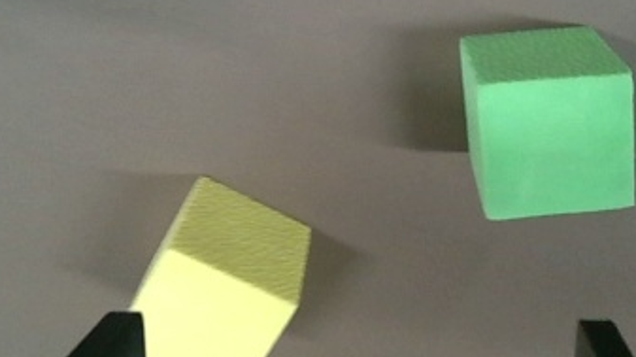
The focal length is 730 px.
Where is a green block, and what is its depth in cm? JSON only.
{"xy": [548, 121], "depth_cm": 27.7}
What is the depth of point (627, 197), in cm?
28.9
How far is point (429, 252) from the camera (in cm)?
36.9
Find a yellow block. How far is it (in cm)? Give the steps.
Pixel: (219, 288)
Endpoints: (151, 260), (286, 327)
Size in the image = √((286 − 151)² + (327 − 260)²) = 151 px
Physical size ≈ 6.3 cm
Distance from the camera = focal length × physical size ÷ size in the image = 730 × 6.3 ÷ 151 = 30.5 cm
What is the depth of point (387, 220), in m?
0.361
